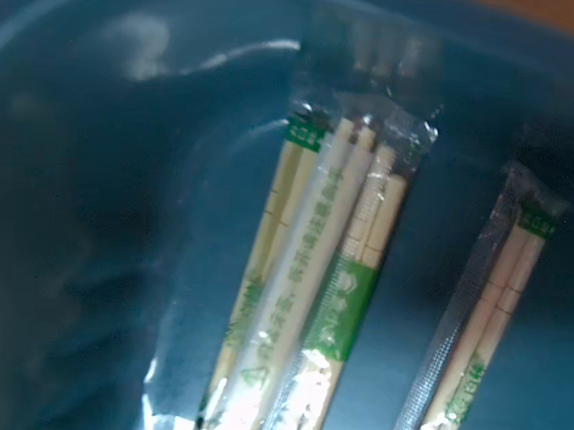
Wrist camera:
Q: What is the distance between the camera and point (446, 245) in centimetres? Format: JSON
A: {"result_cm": 12.3}
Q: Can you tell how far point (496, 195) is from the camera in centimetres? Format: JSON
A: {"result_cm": 11.7}
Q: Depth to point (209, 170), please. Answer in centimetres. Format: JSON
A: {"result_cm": 13.3}
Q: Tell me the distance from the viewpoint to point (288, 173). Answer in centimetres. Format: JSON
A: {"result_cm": 12.6}
